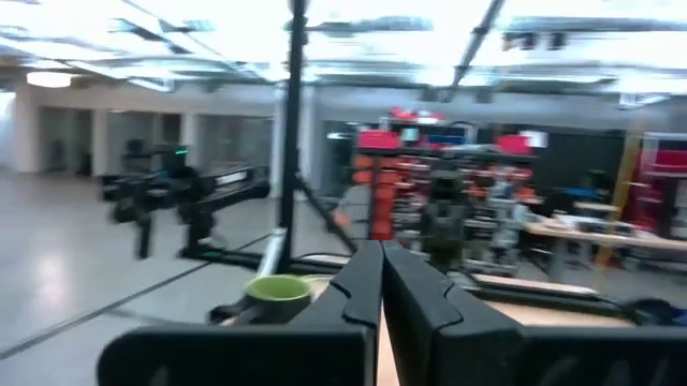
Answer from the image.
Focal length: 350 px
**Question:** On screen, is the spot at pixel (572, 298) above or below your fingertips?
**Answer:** The spot at pixel (572, 298) appears below the fingertips in the picture.

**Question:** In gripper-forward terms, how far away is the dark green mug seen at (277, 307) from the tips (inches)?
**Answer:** 9.8 in ahead.

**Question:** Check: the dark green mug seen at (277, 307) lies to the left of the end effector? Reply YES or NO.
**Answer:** YES

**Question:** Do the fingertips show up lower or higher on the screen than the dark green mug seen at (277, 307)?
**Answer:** In the photo, the fingertips appear higher than the dark green mug seen at (277, 307).

